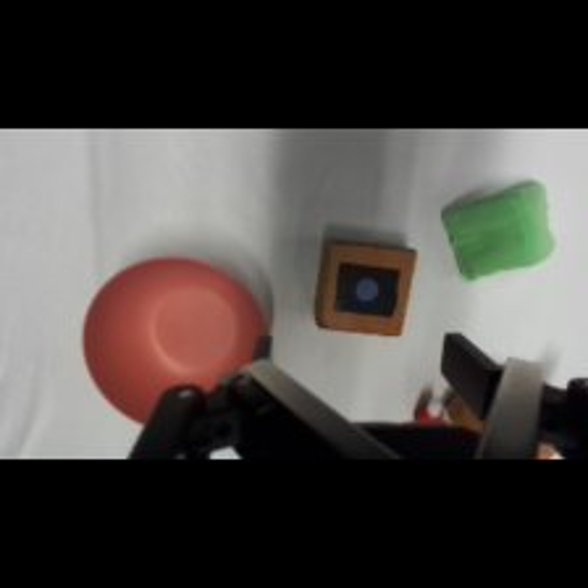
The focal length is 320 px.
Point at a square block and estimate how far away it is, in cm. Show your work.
Pixel: (363, 290)
Opposite edges: (318, 284), (409, 294)
Apparent size = √((409 - 318)² + (294 - 284)²) = 92 px
Actual size ≈ 9.0 cm
Distance = focal length × actual size / apparent size = 320 × 9.0 / 92 = 31.3 cm
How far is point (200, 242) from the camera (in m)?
0.334
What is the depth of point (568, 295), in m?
0.355
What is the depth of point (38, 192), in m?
0.320
